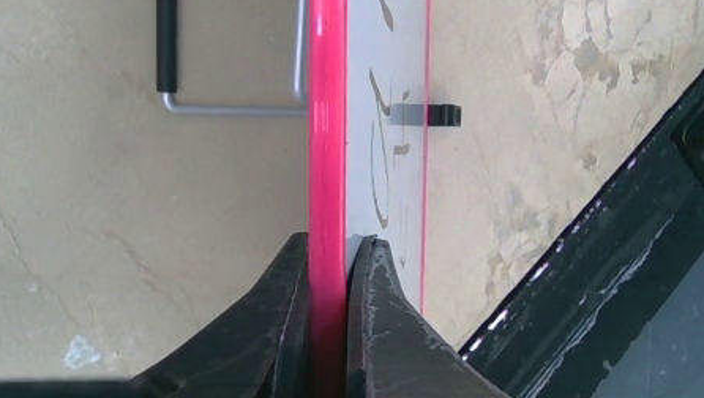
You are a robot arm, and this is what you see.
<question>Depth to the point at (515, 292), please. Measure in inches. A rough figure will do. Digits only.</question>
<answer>19</answer>
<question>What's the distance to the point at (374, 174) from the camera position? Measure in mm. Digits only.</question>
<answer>142</answer>
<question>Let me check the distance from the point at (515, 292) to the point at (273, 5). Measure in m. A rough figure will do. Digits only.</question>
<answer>0.26</answer>
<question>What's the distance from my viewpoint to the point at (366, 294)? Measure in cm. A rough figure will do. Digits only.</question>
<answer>11</answer>
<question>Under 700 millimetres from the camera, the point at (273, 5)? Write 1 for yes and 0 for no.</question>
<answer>1</answer>
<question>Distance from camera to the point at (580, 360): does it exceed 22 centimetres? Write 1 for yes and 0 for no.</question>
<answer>1</answer>
